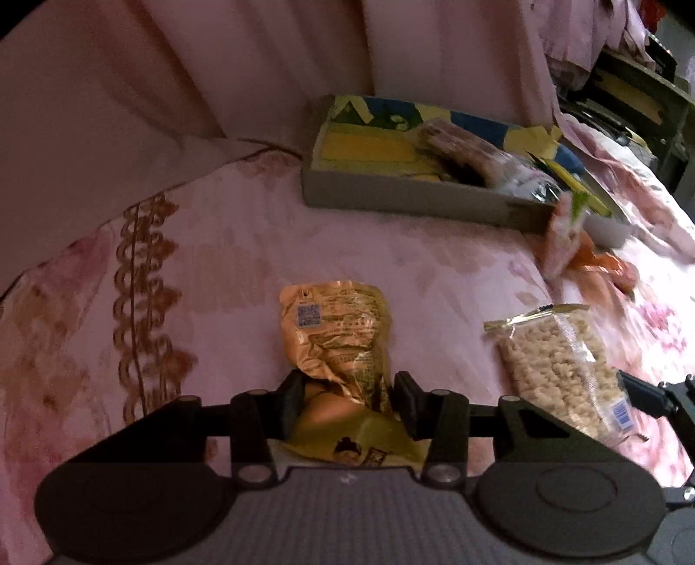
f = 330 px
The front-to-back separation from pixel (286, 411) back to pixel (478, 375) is seventy-four millimetres.
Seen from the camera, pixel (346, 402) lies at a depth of one hundred thirty-two millimetres.
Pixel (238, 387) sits one hundred fifty-eight millimetres from the camera.
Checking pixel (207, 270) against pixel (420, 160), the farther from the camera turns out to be pixel (420, 160).
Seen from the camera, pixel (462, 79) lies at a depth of three hundred eighty-two millimetres.
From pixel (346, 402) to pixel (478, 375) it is ninety millimetres.
